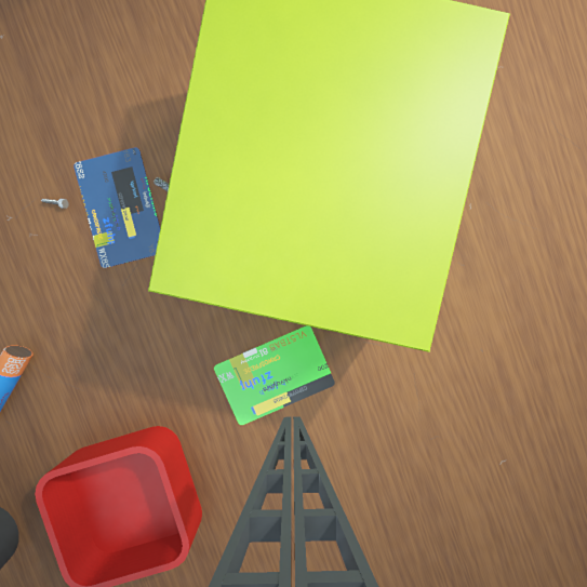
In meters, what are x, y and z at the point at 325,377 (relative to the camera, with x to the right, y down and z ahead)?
(0.027, 0.068, 0.247)

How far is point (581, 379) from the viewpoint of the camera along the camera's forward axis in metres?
0.24

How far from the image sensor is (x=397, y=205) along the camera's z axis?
0.15 meters

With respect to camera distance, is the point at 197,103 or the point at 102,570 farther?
the point at 102,570

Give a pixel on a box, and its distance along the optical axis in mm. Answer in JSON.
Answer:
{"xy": [328, 157], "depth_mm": 147}

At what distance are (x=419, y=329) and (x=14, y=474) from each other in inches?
13.37

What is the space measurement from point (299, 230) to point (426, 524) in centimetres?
26.8

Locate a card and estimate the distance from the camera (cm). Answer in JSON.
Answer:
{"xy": [275, 375], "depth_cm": 24.7}

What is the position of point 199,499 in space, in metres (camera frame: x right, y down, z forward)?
(-0.078, 0.171, 0.254)

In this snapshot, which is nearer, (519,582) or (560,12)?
(560,12)

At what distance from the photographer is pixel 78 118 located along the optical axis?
0.24m

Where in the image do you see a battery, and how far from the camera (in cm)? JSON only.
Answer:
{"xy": [8, 374], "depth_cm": 23.5}

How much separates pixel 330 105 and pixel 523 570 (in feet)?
1.25

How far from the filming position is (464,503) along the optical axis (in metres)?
0.25

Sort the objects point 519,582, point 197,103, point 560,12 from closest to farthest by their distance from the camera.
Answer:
point 197,103 → point 560,12 → point 519,582

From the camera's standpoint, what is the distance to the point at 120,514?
0.25m

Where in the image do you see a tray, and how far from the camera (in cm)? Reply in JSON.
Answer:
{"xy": [120, 509], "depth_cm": 25.2}

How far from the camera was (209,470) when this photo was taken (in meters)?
0.25

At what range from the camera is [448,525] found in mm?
252

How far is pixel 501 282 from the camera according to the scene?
0.24m

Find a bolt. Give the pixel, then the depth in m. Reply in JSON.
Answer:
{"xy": [59, 202], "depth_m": 0.237}

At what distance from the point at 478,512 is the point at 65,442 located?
0.35m
